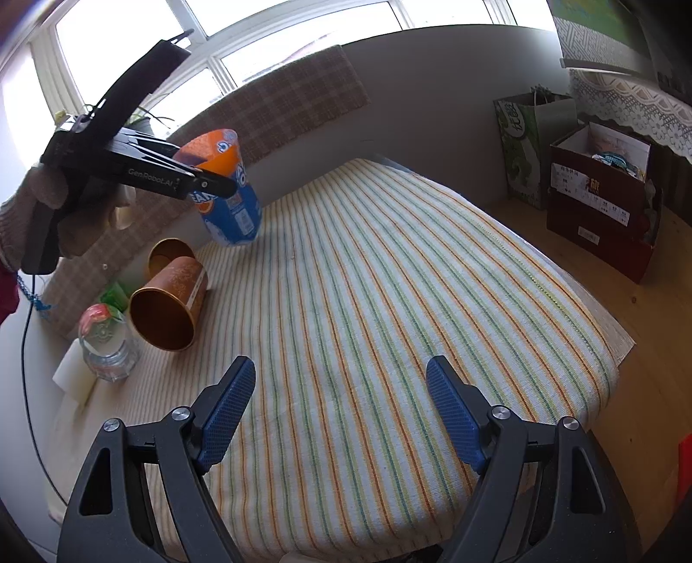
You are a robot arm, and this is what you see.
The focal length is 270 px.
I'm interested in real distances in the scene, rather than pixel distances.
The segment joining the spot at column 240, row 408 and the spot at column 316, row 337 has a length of 75 mm.
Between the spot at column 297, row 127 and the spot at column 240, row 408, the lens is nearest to the spot at column 240, row 408.
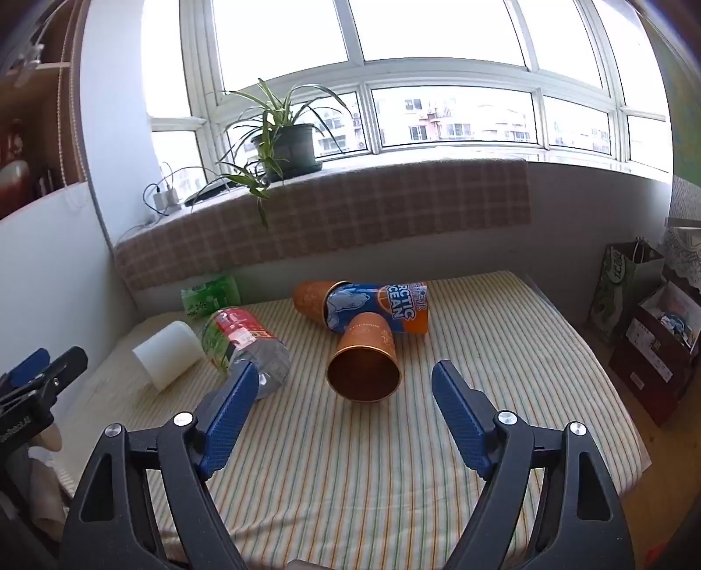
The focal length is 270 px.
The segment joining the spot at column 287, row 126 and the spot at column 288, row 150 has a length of 55 mm.
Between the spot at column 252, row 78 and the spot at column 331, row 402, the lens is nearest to the spot at column 331, row 402.
